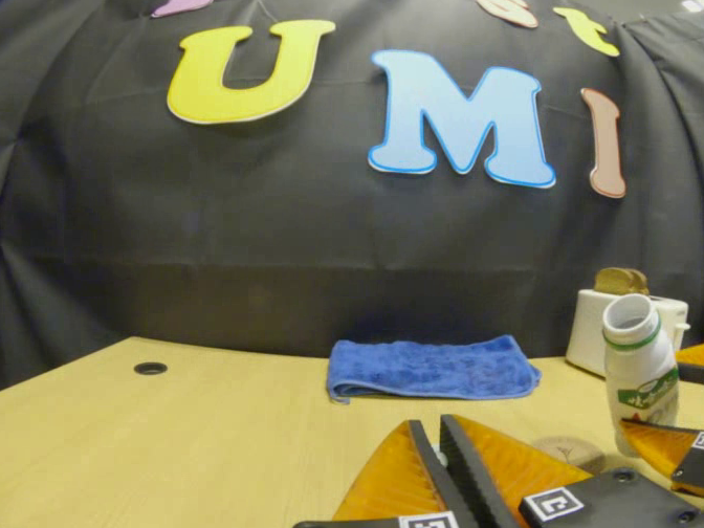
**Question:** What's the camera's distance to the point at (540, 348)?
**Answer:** 24.5 inches.

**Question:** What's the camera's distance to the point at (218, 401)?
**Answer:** 15.5 inches.

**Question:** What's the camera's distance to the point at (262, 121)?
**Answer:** 23.3 inches.

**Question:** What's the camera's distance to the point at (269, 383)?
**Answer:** 18.9 inches.

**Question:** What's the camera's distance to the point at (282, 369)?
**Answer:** 21.7 inches.

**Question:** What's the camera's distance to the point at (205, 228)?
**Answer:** 23.3 inches.

